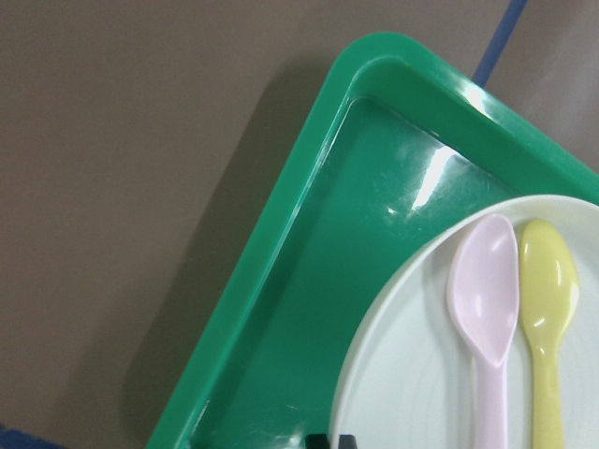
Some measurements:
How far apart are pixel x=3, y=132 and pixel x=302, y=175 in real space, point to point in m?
0.135 metres

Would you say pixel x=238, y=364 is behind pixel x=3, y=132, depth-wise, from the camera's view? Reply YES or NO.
YES

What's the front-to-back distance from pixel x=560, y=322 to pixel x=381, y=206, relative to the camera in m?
0.068 metres

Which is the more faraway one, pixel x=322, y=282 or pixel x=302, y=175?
pixel x=322, y=282

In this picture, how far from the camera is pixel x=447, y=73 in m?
0.221 metres

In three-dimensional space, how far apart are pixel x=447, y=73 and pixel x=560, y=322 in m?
0.129 metres

